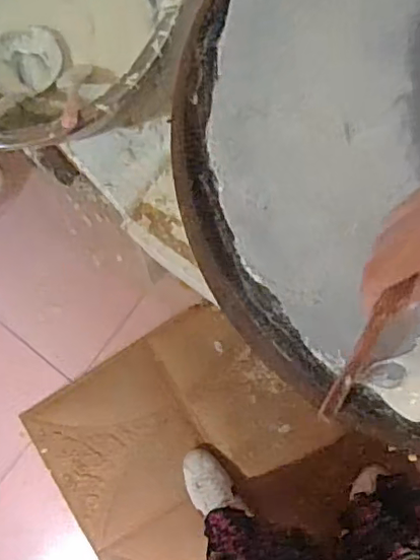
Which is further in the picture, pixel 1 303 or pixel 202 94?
pixel 1 303

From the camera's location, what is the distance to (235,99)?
0.496 meters

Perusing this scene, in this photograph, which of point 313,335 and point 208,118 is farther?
point 208,118

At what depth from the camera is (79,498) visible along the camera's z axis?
4.245 ft

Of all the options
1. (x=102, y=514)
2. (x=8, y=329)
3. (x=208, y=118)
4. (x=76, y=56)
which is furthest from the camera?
(x=8, y=329)

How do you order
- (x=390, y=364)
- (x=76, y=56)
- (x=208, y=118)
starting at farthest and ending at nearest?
(x=76, y=56) > (x=208, y=118) > (x=390, y=364)

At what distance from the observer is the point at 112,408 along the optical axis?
1.331m

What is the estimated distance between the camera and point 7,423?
139.2cm

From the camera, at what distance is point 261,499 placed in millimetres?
1237

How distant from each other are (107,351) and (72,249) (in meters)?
0.259

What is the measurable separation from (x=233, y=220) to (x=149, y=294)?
0.888 meters

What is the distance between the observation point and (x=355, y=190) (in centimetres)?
46.4

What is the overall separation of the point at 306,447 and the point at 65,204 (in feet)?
2.594

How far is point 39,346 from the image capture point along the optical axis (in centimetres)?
141.0

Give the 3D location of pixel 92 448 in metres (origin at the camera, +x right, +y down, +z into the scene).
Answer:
(-0.262, 0.385, 1.318)

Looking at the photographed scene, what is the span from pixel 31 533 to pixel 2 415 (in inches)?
11.39

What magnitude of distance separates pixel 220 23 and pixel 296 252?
0.688 feet

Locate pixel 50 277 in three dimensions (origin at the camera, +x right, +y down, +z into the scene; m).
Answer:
(-0.375, -0.001, 1.420)

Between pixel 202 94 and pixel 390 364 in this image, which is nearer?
pixel 390 364

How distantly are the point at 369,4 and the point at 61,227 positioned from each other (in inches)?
41.26

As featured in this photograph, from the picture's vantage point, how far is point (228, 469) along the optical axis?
1.252 metres

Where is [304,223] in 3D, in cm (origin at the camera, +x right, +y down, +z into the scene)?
(7.6, -4.3, 47.0)

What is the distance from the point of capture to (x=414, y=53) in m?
0.483
